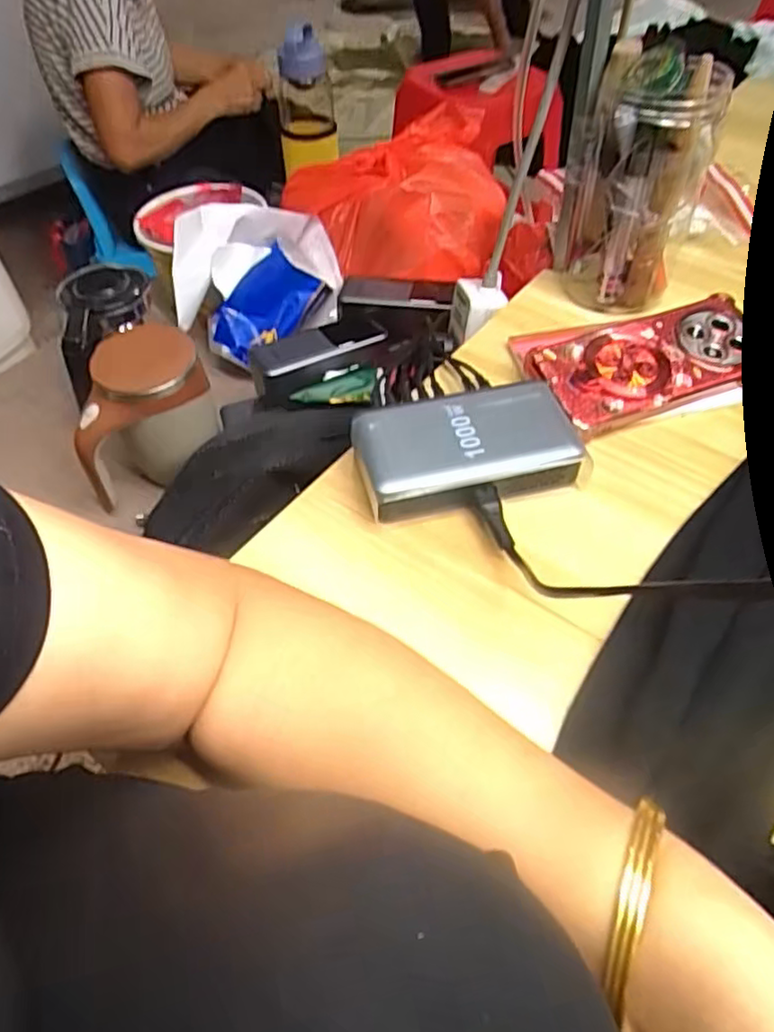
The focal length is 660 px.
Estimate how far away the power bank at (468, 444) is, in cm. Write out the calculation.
Edge pixels: (358, 470), (574, 426)
Actual size ≈ 13.6 cm
Apparent size = √((574 − 358)² + (470 − 426)²) = 220 px
Depth = focal length × actual size ÷ apparent size = 660 × 13.6 ÷ 220 = 40.8 cm
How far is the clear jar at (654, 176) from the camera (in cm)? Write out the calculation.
Edge pixels: (670, 46), (592, 307)
Actual size ≈ 19.8 cm
Apparent size = √((670 − 592)² + (307 − 46)²) = 272 px
Depth = focal length × actual size ÷ apparent size = 660 × 19.8 ÷ 272 = 48.0 cm
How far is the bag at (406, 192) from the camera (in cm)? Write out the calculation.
Edge pixels: (281, 198), (505, 198)
Actual size ≈ 24.2 cm
Apparent size = 505 − 281 = 224 px
Depth = focal length × actual size ÷ apparent size = 660 × 24.2 ÷ 224 = 71.3 cm
